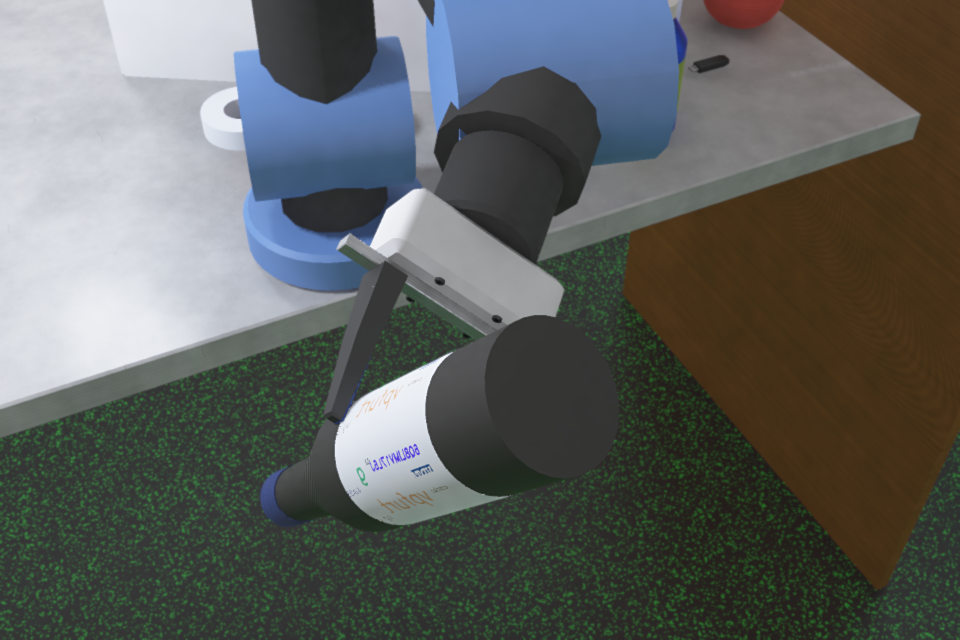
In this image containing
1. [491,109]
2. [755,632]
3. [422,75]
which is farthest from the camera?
[755,632]

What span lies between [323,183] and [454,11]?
0.822 ft

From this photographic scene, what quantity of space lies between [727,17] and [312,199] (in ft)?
1.63

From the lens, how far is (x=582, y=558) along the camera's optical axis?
1.77 metres

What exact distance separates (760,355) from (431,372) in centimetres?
147.5

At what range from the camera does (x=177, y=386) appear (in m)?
2.02

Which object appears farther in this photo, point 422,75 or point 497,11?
point 422,75

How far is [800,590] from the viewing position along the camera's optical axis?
5.666ft

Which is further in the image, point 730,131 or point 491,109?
point 730,131

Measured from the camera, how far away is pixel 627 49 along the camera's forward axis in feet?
1.85

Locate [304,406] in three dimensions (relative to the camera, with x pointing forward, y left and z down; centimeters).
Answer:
(199.2, 31.3, 15.4)

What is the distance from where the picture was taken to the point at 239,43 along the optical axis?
3.304 ft

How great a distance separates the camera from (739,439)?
1943mm

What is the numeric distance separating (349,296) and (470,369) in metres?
0.45

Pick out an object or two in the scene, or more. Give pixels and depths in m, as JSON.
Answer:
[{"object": "bottle", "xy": [459, 432], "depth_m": 0.398}]

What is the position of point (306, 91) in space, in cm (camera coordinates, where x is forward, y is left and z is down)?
(74.6, 11.6, -15.2)

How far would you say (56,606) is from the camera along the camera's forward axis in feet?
5.58

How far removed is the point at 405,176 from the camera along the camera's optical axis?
79.5cm
